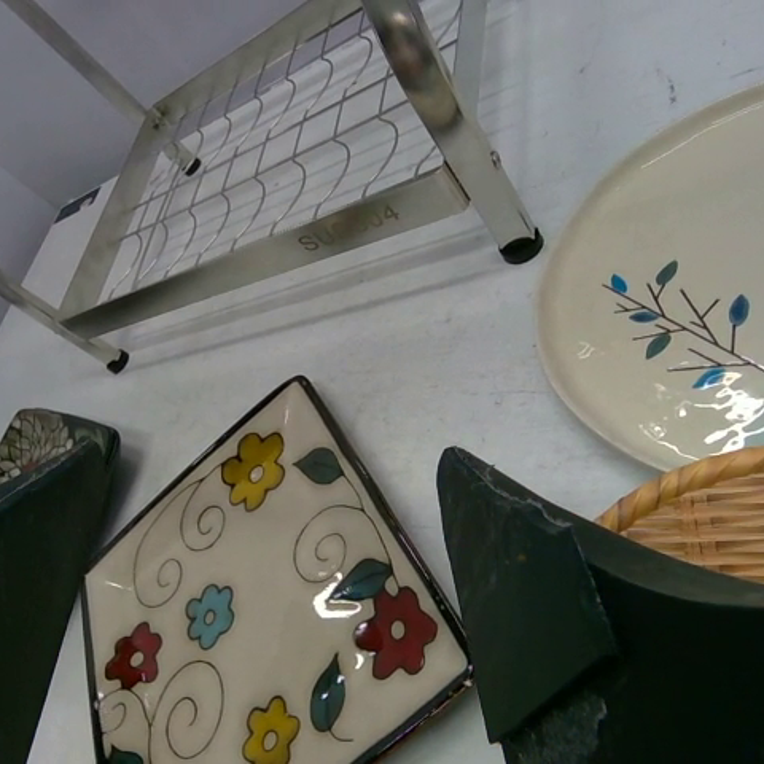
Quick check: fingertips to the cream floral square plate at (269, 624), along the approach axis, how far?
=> Something like 28 millimetres.
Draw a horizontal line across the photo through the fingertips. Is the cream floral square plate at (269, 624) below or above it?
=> In the photo, the cream floral square plate at (269, 624) is below the fingertips.
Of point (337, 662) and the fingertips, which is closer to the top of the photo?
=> The fingertips are nearer the top of the photo than point (337, 662).
